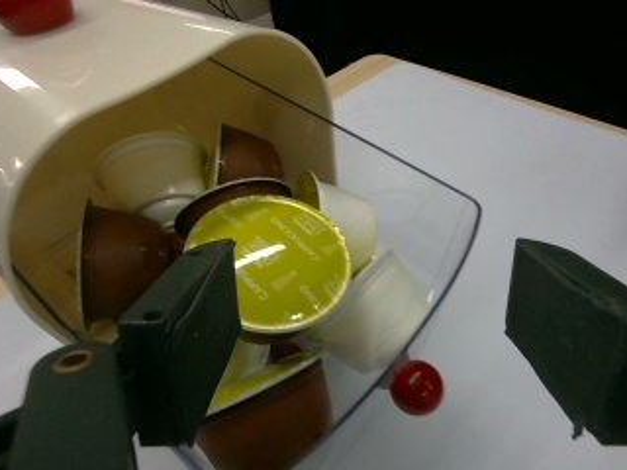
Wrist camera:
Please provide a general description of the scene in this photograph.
A cream-coloured container with a clear front lies open on its side and holds a number of brown and white capsules, some with yellow-green foil lids. Dark gripper fingers are visible in the foreground, and a red ball-shaped knob can be seen beside the clear panel.
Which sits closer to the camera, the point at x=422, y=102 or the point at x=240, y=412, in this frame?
the point at x=240, y=412
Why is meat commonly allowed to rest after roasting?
Resting helps the meat retain its juices when it is carved.
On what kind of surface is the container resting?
A white tabletop with a light wood-coloured edge.
